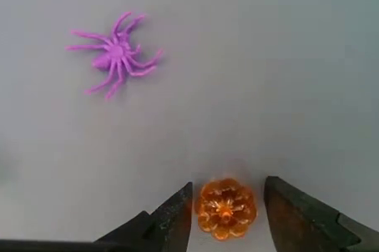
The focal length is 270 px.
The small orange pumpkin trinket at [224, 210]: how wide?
2.2 centimeters
